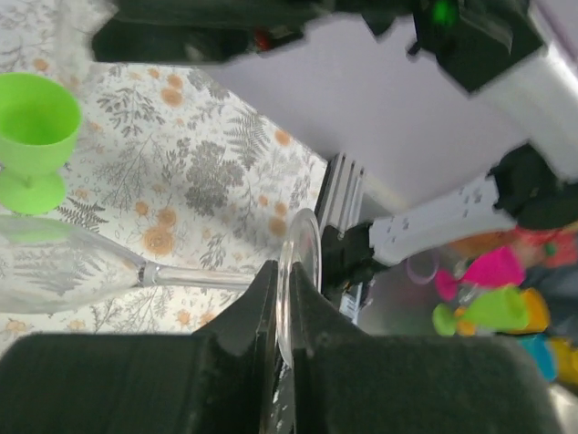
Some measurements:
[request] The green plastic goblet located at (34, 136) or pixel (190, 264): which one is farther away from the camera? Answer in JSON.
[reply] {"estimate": "pixel (190, 264)"}
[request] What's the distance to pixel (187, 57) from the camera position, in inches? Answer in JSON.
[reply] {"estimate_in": 8.5}
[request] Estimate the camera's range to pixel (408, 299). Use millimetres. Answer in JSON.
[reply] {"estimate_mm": 792}
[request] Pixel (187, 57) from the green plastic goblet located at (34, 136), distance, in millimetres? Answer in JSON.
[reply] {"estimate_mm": 284}
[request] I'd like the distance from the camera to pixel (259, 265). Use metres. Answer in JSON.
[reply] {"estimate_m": 0.606}
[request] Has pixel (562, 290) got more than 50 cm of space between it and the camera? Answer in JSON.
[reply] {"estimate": true}
